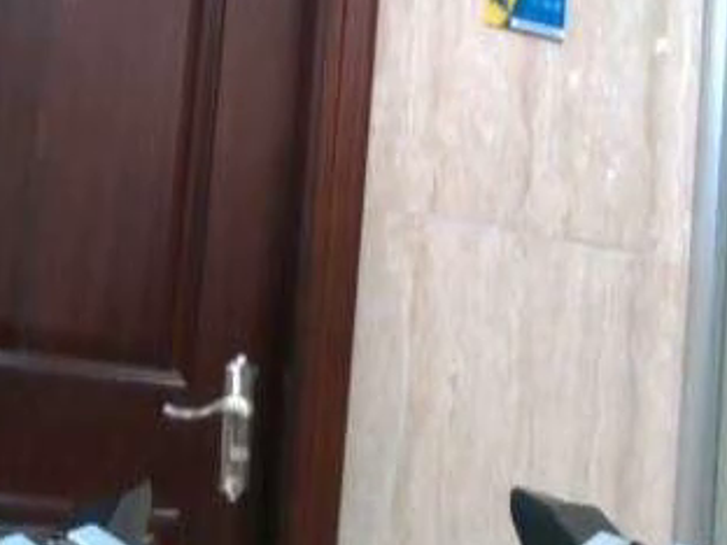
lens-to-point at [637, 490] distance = 110.1 centimeters.
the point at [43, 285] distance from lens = 95.2 centimeters.
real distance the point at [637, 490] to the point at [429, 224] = 41.4 centimeters.
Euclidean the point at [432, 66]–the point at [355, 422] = 37.1 centimeters.
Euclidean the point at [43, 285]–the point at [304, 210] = 34.9 centimeters.
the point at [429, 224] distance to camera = 101.5 centimeters.
